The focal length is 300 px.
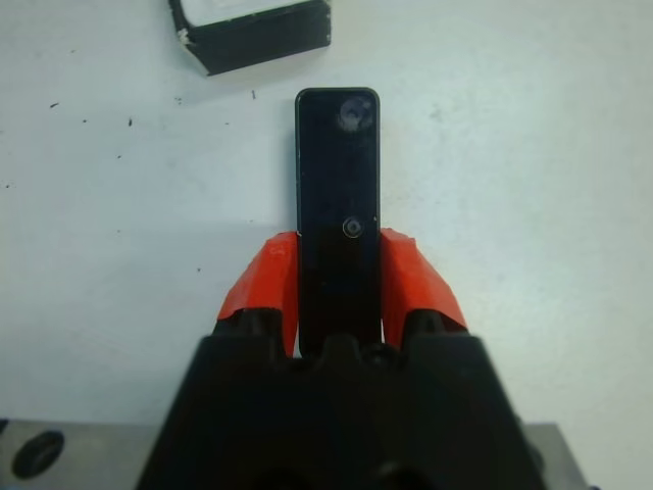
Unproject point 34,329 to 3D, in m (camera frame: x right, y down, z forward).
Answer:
(-0.114, 0.024, 0.112)

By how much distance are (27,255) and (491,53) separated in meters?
0.190

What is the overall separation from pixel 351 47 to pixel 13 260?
149 millimetres

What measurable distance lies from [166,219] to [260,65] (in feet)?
0.218

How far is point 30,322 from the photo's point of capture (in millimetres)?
112

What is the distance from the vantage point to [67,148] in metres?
0.110

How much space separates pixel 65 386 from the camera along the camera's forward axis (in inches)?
4.45

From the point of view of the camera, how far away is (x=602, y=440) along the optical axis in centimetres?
12.4

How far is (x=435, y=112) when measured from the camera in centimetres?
11.4

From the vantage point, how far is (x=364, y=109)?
3.93 inches

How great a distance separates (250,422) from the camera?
0.152ft

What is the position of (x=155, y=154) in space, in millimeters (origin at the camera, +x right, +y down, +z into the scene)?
(-67, -40, 112)

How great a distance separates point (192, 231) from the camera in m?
0.113

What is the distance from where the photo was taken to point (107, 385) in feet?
0.374

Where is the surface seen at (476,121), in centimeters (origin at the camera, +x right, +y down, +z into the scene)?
(5.3, -5.4, 11.5)

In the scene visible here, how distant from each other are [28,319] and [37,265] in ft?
0.067

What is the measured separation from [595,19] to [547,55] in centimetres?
2.6

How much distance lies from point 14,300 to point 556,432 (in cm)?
21.8
